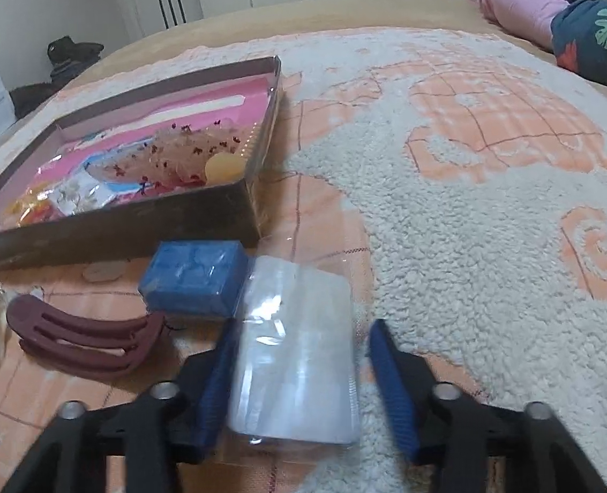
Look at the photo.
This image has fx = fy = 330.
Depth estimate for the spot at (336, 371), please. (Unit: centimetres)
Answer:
10.2 cm
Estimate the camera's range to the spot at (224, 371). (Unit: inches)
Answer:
3.6 in
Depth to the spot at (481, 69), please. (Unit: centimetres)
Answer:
31.5 cm
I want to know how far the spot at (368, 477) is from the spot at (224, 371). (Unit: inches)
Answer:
2.2 in
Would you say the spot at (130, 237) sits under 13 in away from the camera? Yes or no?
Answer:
yes
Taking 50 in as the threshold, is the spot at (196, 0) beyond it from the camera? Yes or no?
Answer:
yes
